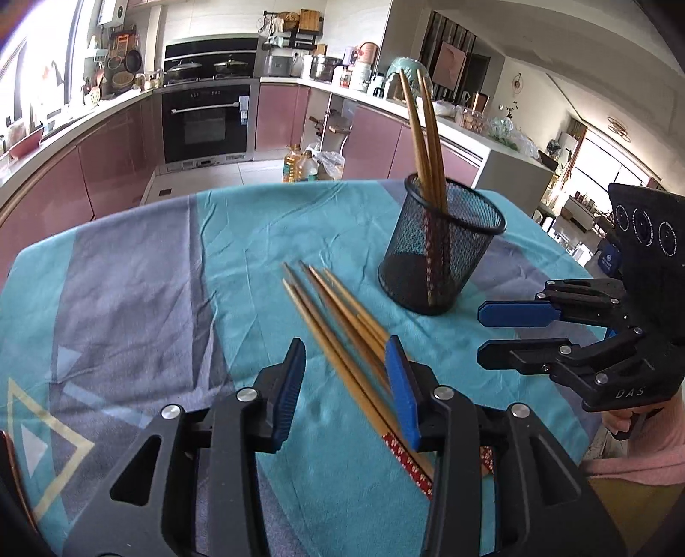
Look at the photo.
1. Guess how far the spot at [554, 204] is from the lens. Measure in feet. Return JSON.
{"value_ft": 13}
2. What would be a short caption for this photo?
Robot grippers over a kitchen table
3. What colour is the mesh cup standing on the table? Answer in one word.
Black
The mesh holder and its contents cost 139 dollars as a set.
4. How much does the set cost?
The set costs 139 dollars.
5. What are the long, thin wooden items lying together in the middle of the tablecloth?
Chopsticks
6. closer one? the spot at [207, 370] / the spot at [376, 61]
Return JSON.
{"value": "spot at [207, 370]"}
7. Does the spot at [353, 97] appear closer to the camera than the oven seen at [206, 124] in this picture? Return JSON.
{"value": true}
